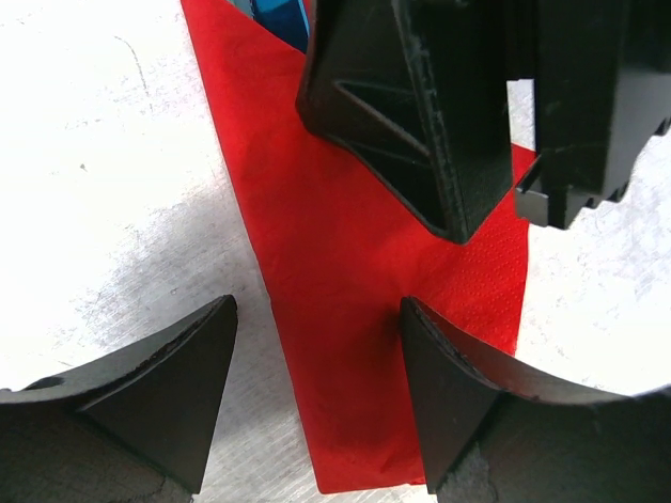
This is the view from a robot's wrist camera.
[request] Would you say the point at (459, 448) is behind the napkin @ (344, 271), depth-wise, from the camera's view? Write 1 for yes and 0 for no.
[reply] 0
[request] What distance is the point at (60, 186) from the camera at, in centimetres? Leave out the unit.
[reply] 13.3
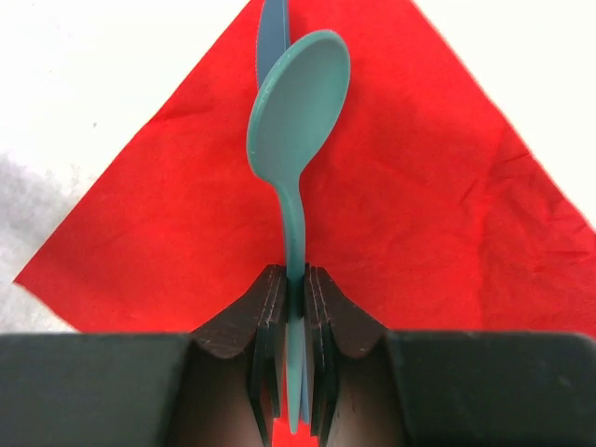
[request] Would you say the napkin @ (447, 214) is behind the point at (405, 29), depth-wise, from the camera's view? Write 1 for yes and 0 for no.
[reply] 1
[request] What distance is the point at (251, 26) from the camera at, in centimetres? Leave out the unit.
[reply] 13.3
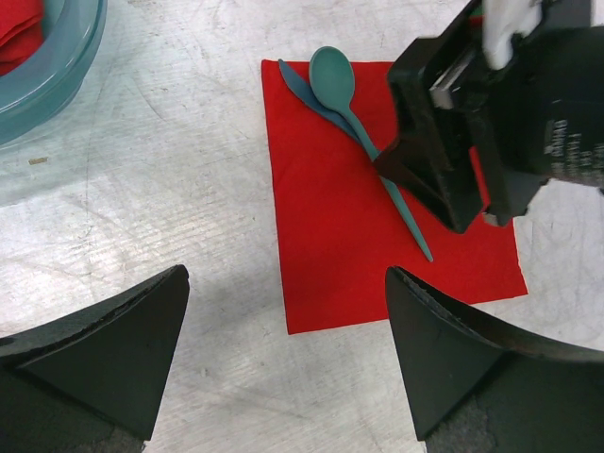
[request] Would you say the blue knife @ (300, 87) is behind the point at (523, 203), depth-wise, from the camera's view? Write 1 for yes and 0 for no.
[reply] 1
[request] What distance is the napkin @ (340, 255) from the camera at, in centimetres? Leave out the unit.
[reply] 27.2
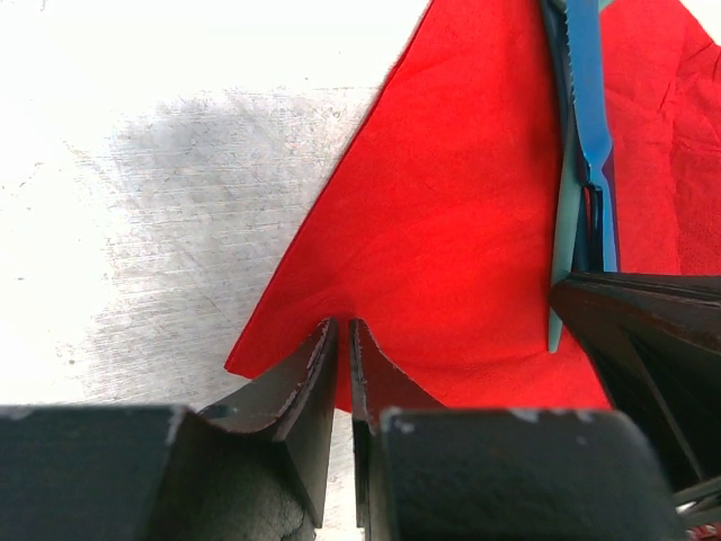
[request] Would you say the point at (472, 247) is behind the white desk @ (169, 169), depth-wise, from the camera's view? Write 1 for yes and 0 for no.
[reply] 1
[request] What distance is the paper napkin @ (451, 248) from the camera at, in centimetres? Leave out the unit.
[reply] 16.3
